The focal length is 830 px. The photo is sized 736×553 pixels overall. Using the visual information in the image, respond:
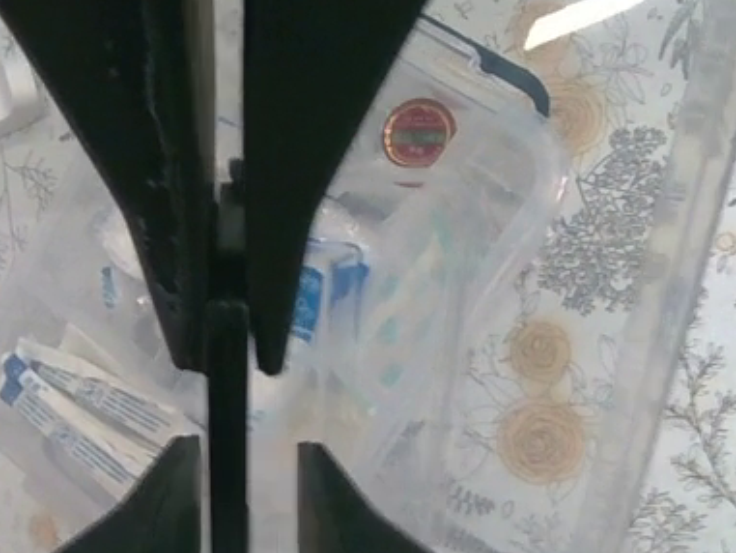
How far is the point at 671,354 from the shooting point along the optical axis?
382 millimetres

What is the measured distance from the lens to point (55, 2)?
0.068 metres

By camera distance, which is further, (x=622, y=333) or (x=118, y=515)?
(x=622, y=333)

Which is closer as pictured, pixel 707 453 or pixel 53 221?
pixel 53 221

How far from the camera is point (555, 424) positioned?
15.34 inches

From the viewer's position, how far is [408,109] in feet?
0.972

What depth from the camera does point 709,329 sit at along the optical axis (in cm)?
37.9

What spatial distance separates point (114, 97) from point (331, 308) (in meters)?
0.209

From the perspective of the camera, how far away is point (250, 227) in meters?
0.093

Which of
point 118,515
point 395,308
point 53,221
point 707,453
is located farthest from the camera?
point 707,453

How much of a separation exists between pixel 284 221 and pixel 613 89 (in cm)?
33.5

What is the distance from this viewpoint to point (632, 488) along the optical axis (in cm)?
38.0

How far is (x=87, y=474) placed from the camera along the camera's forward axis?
303 millimetres

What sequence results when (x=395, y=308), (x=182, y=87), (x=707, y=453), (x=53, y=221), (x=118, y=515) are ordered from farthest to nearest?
1. (x=707, y=453)
2. (x=53, y=221)
3. (x=395, y=308)
4. (x=118, y=515)
5. (x=182, y=87)

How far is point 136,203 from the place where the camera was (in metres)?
0.088

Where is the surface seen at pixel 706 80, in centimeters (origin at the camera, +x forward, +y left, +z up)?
(38.9, -14.5, 8.4)

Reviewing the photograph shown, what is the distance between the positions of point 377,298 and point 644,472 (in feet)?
0.565

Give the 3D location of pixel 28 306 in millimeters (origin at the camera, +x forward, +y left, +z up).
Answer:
(317, 135, -12)

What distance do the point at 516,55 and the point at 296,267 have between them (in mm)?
334

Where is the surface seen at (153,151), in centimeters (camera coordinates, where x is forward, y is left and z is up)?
(8.2, 2.1, 1.2)

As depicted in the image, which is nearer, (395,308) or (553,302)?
(395,308)

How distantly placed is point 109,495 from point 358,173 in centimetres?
15.1

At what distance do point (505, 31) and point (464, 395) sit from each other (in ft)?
0.562
